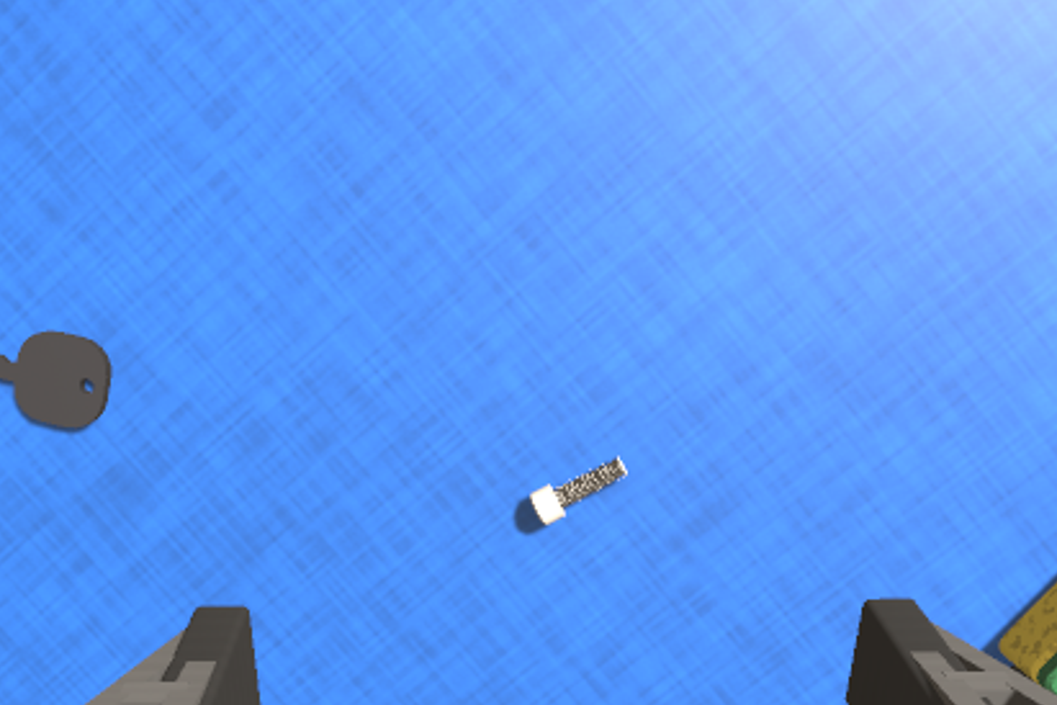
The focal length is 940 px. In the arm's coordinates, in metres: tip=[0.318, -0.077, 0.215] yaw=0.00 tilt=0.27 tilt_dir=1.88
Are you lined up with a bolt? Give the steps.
Bolt: at (574, 490)
Spot straight below the gripper: (557, 464)
Gap right in the image ≈ 0.005 m
Gap up in the image ≈ -0.005 m
Image right, in the arm's axes = (cos(yaw), sin(yaw)) = (cos(0.00), sin(0.00)) = (1.000, 0.000)
Image up, in the arm's axes = (-sin(yaw), cos(yaw)) = (0.000, 1.000)
Move = gap right × image right + gap up × image up = 0.005 × (1.000, 0.000) + (-0.005) × (0.000, 1.000) = (0.005, -0.005) m
Goal = tip + move = (0.318, -0.077) + (0.005, -0.005) = (0.323, -0.082) m
Distance to move = √(0.005² + (-0.005)²) = 0.007 m
Lined up (within 0.02 m)? 0.007 < 0.02, so yes
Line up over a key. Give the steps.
Key: at (50, 376)
Spot straight below the gripper: (557, 464)
Gap right in the image ≈ -0.135 m
Gap up in the image ≈ 0.023 m
Image right, in the arm's axes = (cos(yaw), sin(yaw)) = (cos(0.00), sin(0.00)) = (1.000, 0.000)
Image up, in the arm's axes = (-sin(yaw), cos(yaw)) = (0.000, 1.000)
Move = gap right × image right + gap up × image up = -0.135 × (1.000, 0.000) + 0.023 × (0.000, 1.000) = (-0.135, 0.023) m
Goal = tip + move = (0.318, -0.077) + (-0.135, 0.023) = (0.183, -0.054) m
Distance to move = √((-0.135)² + 0.023²) = 0.137 m
Lined up before the move (within 0.02 m)? 0.137 ≥ 0.02, so no
